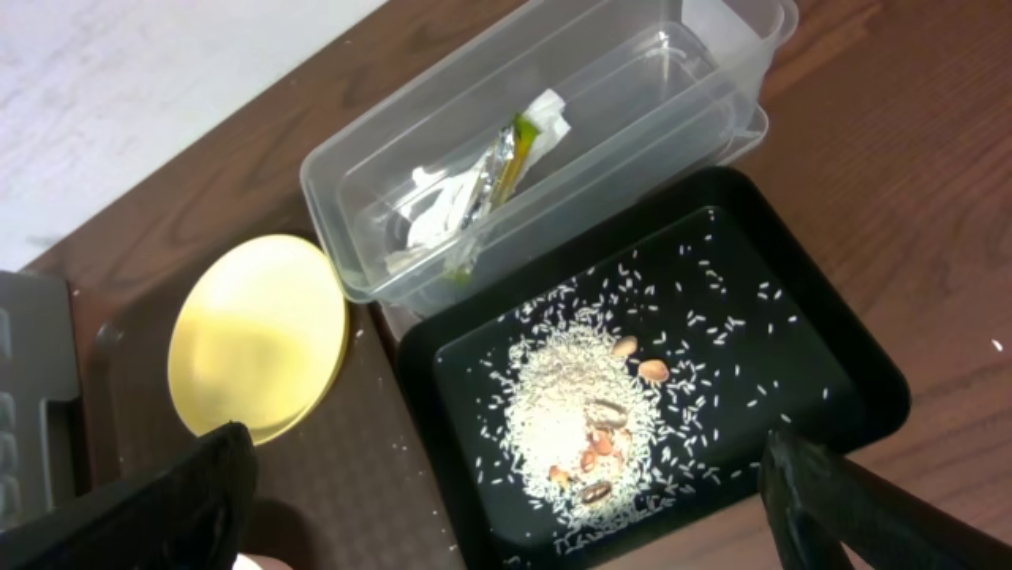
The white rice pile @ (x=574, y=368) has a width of 10 cm.
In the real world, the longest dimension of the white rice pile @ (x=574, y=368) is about 14 cm.
